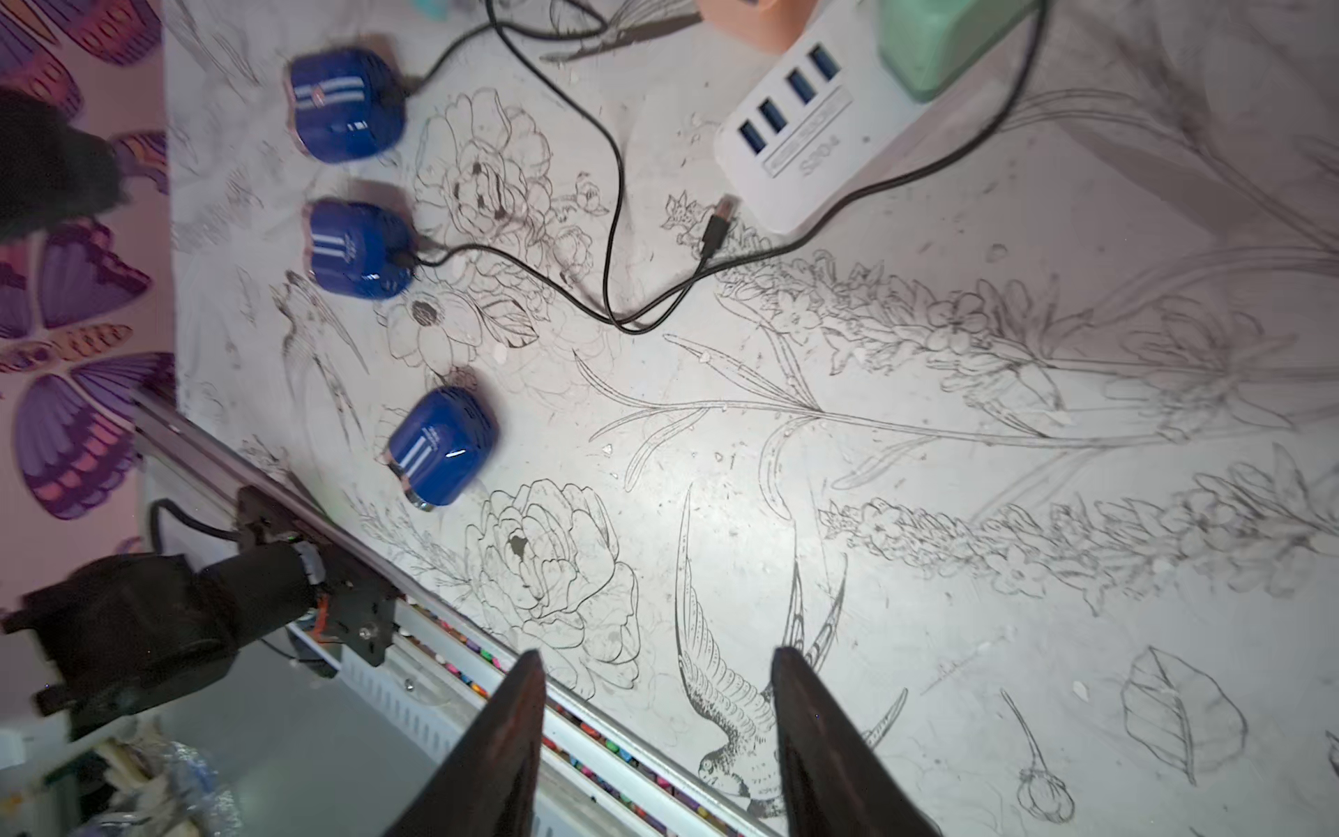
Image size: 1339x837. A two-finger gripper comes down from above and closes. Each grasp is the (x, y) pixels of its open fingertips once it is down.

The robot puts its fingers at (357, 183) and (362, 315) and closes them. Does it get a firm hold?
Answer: Yes

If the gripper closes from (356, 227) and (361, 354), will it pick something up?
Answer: No

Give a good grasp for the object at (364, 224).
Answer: [[376, 187], [383, 317]]

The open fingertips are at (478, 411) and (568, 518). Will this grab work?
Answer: No

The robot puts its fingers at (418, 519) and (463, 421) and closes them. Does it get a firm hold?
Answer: No

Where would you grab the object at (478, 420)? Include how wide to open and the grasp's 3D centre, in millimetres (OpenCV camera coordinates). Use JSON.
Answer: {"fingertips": [[416, 395], [495, 498]], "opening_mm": 84, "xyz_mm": [-129, 21, 301]}

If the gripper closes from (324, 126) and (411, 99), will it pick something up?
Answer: Yes

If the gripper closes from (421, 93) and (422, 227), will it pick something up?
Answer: No

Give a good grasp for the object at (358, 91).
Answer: [[361, 27], [377, 193]]

